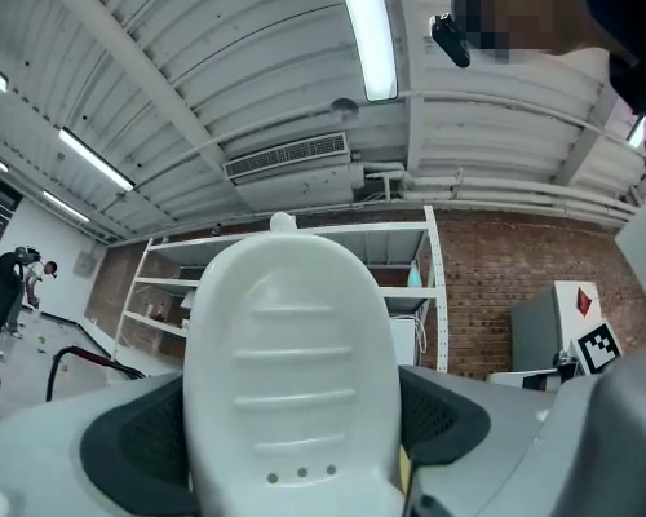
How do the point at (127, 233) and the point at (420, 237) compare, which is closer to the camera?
The point at (420, 237) is nearer the lens.

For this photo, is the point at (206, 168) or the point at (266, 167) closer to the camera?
The point at (266, 167), it seems.

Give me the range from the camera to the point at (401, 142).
About 166 centimetres.

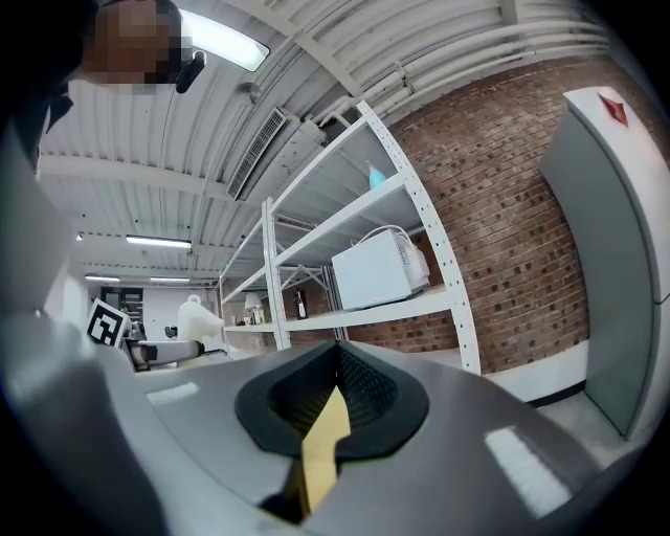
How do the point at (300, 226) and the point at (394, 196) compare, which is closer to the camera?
The point at (394, 196) is nearer the lens.

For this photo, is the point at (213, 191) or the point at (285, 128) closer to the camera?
The point at (285, 128), it seems.

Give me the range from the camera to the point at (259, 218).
About 268 centimetres.

